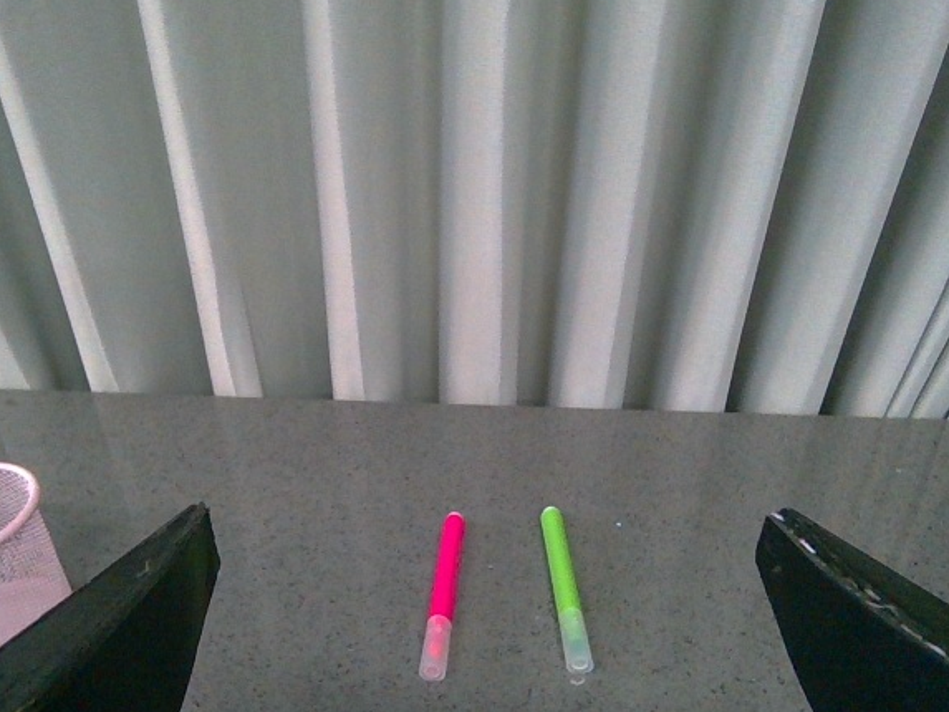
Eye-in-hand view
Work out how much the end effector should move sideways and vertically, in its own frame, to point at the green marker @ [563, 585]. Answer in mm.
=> 83 right / 261 down
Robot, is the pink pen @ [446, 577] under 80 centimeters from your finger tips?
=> yes
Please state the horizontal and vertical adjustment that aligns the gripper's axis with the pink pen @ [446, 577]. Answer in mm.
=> 6 right / 261 down
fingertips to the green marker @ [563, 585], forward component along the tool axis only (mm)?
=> 228
